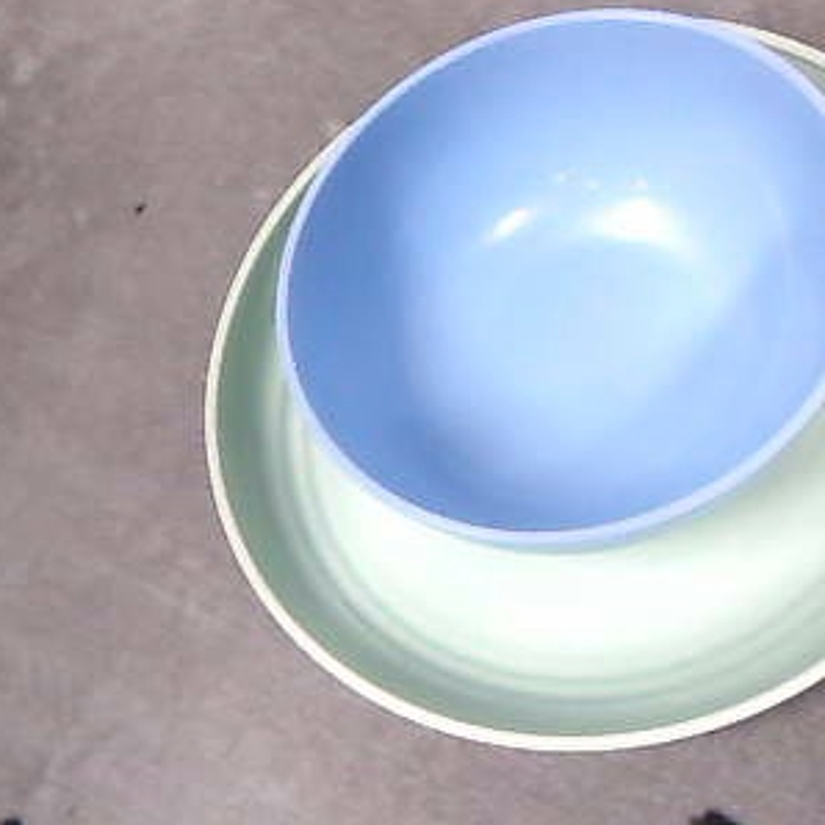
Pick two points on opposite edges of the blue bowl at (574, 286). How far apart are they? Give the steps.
Physical size ~ 13.6 cm
Edge pixels: (372, 483), (791, 64)
Size in the image = sqrt((791 - 372)**2 + (483 - 64)**2) = 593 px
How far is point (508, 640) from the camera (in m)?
0.321
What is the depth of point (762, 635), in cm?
29.8
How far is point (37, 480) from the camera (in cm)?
38.3
